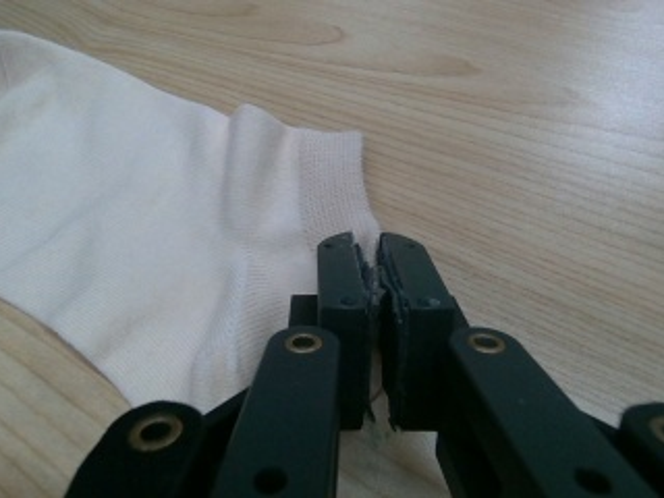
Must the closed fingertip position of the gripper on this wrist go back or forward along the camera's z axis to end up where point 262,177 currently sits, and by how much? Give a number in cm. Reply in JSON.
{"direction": "forward", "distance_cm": 2.2}

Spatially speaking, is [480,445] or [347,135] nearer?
[480,445]

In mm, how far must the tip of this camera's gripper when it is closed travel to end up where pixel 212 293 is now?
40

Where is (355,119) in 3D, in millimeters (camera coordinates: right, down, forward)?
(8, -42, 146)

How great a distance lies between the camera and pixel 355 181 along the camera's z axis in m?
0.128

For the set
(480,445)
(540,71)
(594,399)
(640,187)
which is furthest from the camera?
(540,71)

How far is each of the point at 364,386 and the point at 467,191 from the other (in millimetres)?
75

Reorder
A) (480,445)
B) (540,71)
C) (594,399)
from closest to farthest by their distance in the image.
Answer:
(480,445) < (594,399) < (540,71)

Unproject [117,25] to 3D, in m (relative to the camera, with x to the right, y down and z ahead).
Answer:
(-0.088, -0.092, 0.184)

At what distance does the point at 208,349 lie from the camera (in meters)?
0.100

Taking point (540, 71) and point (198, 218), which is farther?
point (540, 71)

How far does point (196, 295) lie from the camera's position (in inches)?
4.67

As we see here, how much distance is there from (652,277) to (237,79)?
0.141 meters

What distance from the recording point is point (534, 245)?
11.8cm

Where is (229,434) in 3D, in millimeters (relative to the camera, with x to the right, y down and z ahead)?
(-14, 26, 62)

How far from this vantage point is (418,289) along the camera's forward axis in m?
0.077

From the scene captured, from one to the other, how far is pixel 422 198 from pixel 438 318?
63mm

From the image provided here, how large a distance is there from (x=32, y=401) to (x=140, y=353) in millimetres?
27

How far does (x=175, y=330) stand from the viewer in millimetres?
114

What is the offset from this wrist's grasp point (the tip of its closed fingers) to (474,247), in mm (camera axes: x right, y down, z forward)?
(29, -7, 7)

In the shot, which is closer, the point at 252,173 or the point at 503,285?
the point at 503,285

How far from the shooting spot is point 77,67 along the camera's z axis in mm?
171

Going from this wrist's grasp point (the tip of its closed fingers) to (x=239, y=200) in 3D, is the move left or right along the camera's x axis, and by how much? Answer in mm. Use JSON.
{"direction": "left", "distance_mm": 36}

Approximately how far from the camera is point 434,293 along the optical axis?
75 mm

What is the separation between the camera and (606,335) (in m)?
0.105

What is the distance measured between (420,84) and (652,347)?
0.103m

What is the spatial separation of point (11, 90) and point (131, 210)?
0.277 feet
